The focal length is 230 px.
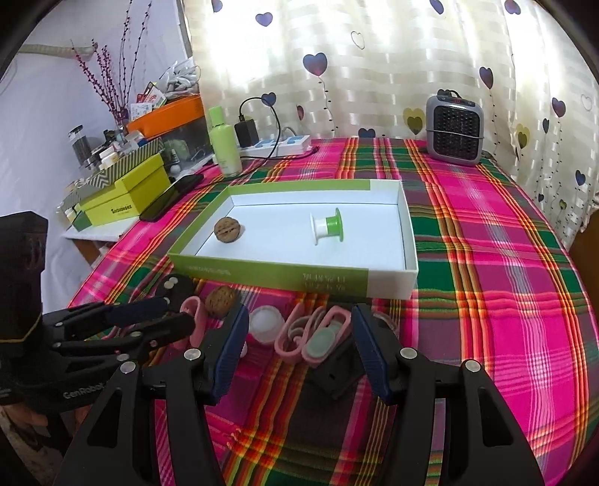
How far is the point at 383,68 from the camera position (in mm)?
406

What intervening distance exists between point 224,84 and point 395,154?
0.527m

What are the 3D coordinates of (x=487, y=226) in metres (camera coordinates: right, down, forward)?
(0.234, -0.030, 0.212)

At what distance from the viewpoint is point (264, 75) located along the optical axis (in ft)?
1.638

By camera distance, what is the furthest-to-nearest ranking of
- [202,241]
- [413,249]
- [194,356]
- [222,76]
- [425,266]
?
[222,76]
[202,241]
[425,266]
[413,249]
[194,356]

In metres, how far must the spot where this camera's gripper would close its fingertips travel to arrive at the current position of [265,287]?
0.087

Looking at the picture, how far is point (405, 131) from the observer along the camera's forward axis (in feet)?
1.646

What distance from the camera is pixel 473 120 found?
0.270 m

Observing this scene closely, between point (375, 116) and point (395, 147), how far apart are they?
0.427 ft

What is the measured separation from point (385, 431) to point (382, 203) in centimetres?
24.7

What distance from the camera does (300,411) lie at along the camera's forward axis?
0.407 feet

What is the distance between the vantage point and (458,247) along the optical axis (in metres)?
0.197

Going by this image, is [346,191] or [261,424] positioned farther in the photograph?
[346,191]

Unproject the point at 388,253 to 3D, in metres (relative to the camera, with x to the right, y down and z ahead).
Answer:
(0.088, 0.003, 0.211)

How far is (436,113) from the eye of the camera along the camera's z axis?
30.5 cm

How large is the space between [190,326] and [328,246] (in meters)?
0.151

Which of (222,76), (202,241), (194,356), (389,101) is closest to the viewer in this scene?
(194,356)

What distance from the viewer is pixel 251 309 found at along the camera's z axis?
19.6 cm

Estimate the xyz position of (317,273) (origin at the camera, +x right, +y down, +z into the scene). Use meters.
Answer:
(0.015, 0.018, 0.176)

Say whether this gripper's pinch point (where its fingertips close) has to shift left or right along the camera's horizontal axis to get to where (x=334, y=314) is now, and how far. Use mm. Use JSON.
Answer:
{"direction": "right", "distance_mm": 25}

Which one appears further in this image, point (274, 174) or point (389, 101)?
point (389, 101)

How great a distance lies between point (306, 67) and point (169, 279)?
1.811 feet

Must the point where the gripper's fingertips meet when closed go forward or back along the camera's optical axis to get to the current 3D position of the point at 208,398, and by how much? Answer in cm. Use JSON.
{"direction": "back", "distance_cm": 6.8}

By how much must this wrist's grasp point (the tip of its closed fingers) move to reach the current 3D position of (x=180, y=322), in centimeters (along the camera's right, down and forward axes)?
(-8.3, 1.3, 1.1)

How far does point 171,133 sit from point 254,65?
303 mm

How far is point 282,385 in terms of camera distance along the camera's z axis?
14.0cm

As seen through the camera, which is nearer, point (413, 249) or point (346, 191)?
point (413, 249)
